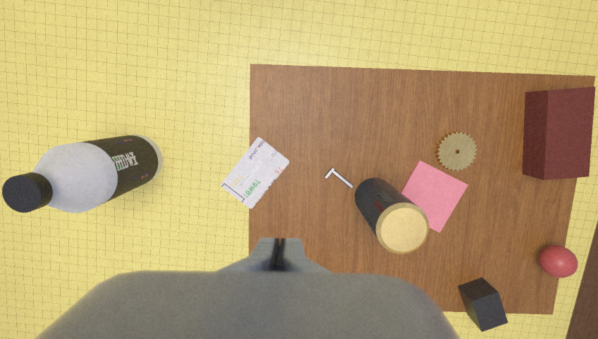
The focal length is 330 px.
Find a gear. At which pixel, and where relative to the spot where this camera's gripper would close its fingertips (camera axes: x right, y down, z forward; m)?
(453, 156), offset (0.212, -0.052, 0.298)

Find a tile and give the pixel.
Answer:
[434,193]

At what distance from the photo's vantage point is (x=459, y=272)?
0.478m

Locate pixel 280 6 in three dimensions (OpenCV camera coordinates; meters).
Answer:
(-0.023, -0.204, 0.416)

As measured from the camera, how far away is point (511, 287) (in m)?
0.483

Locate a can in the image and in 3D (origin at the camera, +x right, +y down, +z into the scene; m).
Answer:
(391, 216), at (0.090, 0.046, 0.323)

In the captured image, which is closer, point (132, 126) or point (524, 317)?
point (132, 126)

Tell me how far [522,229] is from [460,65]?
0.805 feet

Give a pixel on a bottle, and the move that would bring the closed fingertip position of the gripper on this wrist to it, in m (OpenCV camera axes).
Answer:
(84, 174), offset (-0.185, -0.030, 0.158)

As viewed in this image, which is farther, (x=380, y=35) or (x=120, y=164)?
(x=380, y=35)

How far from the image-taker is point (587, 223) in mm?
467

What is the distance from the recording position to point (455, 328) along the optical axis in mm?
494

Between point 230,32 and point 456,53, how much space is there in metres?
0.290

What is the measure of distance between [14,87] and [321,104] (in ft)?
1.308

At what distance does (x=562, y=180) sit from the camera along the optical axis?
0.456 m

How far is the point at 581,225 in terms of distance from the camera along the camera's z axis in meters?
0.467

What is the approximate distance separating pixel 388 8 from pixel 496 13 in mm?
136

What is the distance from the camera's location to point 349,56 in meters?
0.427

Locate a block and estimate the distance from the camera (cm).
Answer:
(482, 304), 44.3 cm

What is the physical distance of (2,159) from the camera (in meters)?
0.448

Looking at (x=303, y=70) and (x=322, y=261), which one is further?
(x=322, y=261)

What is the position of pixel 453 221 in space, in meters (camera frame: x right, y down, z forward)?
(0.215, 0.072, 0.465)

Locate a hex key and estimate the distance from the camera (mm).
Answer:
(338, 176), 448 mm
